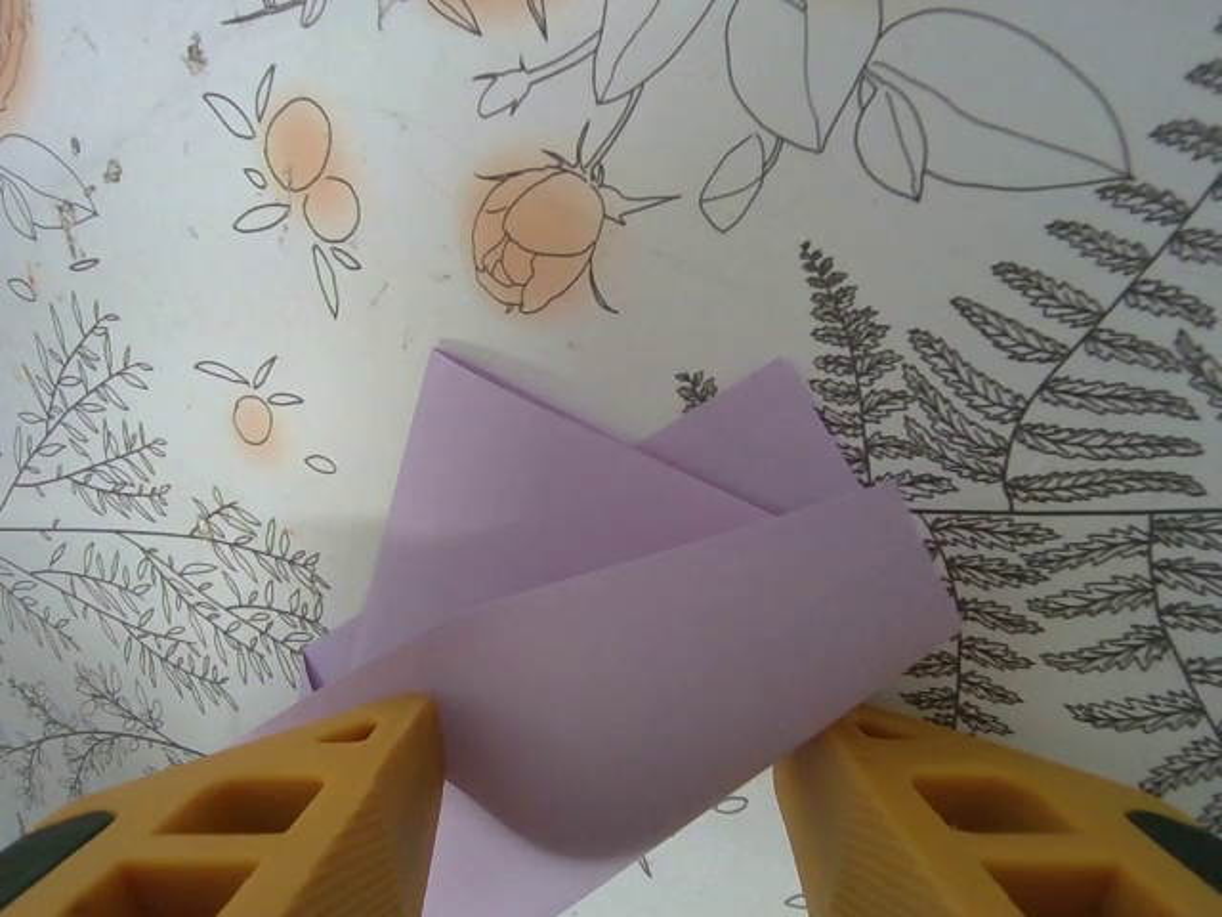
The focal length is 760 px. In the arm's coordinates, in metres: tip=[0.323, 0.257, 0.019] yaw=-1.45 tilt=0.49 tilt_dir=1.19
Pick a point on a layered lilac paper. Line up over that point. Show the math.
Layered lilac paper: pixel (625, 639)
Spot straight below the gripper: (617, 731)
Gap right in the picture ≈ 0.005 m
Gap up in the picture ≈ 0.018 m
Picture right, in the arm's axes = (cos(yaw), sin(yaw)) = (cos(-1.45), sin(-1.45)) = (0.121, -0.993)
Picture up, in the arm's axes = (-sin(yaw), cos(yaw)) = (0.993, 0.121)
Move = gap right * picture right + gap up * picture up = 0.005 * (0.121, -0.993) + 0.018 * (0.993, 0.121) = (0.018, -0.003) m
Goal = tip + move = (0.323, 0.257) + (0.018, -0.003) = (0.341, 0.254) m
Distance to move = sqrt(0.018^2 + (-0.003)^2) = 0.018 m
Lined up before moving (within 0.02 m)? 0.018 < 0.02, so yes
